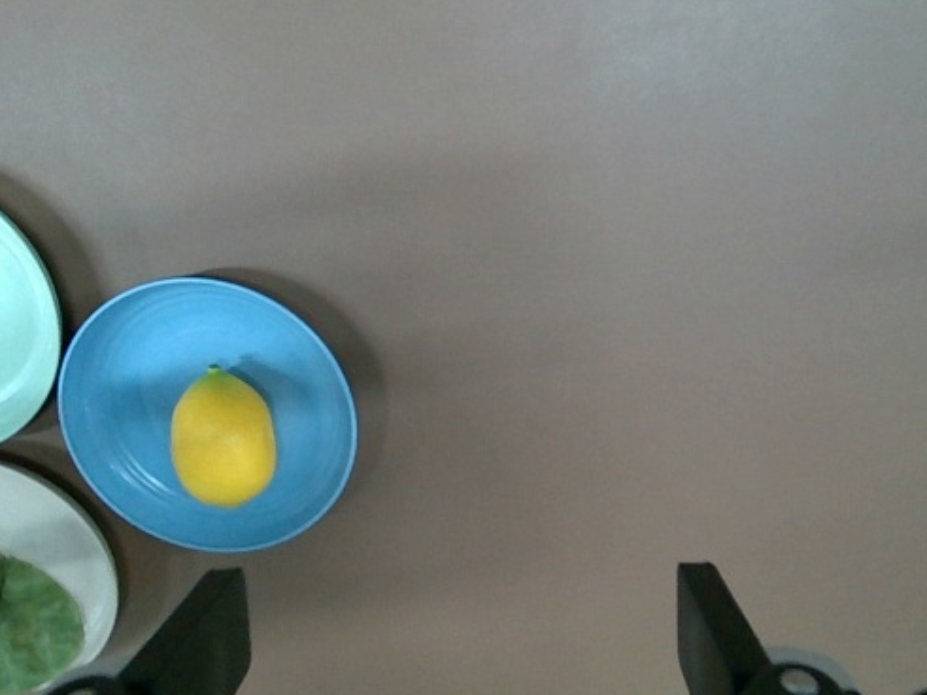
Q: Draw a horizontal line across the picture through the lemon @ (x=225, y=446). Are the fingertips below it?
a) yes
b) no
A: a
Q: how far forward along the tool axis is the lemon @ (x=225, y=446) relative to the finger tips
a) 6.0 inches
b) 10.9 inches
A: b
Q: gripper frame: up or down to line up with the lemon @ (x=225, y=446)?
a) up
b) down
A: b
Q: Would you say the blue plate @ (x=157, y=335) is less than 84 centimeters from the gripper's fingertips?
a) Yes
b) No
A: a
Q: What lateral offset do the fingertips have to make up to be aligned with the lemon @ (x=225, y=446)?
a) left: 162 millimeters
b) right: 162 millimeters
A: a
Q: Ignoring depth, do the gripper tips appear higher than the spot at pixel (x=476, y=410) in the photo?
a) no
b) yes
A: a
